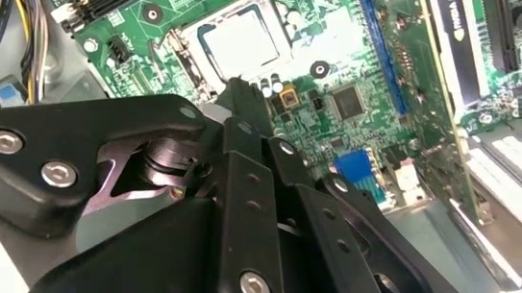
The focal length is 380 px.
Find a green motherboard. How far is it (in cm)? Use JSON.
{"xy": [270, 4], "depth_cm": 21.5}
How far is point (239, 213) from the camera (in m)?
0.079
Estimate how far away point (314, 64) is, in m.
0.234
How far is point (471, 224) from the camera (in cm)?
20.3
